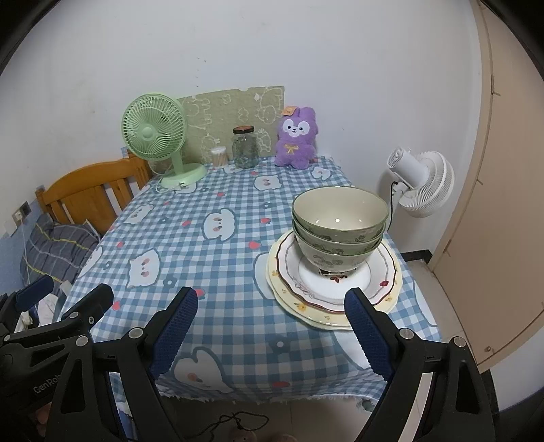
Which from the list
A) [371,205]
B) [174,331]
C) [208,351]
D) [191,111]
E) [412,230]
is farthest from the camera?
[412,230]

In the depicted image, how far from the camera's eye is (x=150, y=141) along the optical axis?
479mm

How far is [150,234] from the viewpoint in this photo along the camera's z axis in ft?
1.448

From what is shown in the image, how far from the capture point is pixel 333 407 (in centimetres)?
63.4

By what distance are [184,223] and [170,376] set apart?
0.339m

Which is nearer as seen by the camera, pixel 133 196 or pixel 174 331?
pixel 174 331

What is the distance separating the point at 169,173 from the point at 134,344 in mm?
729

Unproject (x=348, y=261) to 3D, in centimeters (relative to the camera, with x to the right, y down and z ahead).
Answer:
(9.2, 3.3, 23.6)

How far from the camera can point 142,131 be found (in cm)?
45.1

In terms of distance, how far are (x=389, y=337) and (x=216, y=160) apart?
0.729 metres

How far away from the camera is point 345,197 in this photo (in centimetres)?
29.7

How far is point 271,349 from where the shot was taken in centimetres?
24.0

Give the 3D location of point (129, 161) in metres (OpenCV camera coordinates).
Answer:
(-0.577, -0.293, 0.674)

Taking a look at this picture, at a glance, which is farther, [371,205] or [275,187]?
[275,187]

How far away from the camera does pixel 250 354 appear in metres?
0.237

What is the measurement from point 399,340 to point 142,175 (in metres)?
0.921

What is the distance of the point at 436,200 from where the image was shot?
1.814 ft

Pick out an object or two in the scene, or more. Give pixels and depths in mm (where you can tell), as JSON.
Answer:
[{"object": "green fan", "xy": [155, 136], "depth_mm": 471}, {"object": "worktop", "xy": [211, 258], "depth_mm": 374}, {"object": "purple plush toy", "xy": [296, 138], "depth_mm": 622}, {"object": "glass jar", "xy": [245, 148]}]
